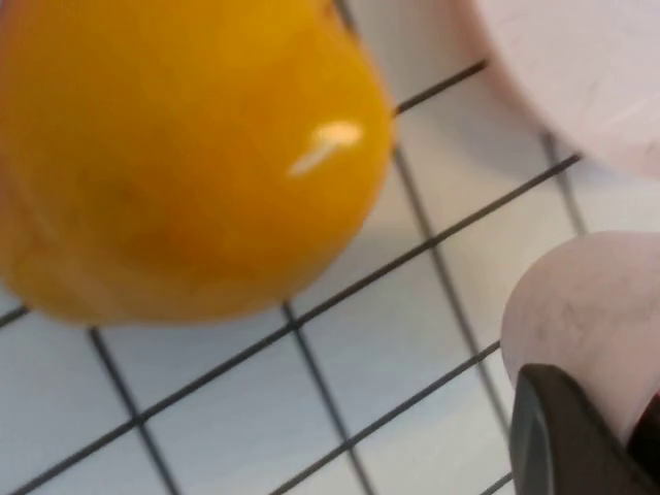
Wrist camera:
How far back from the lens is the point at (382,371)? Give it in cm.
The camera is 20.0 centimeters from the point at (382,371).

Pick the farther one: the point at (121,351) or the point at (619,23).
The point at (619,23) is more distant.

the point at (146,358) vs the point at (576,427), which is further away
The point at (146,358), it's more distant.

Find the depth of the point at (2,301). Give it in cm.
The camera is 17.1 centimeters from the point at (2,301).

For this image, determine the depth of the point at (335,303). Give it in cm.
About 19.5 centimeters.

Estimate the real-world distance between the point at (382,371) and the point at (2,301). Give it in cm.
approx 11.2 centimeters

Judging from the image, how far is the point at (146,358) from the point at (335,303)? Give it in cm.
~5.8 centimeters

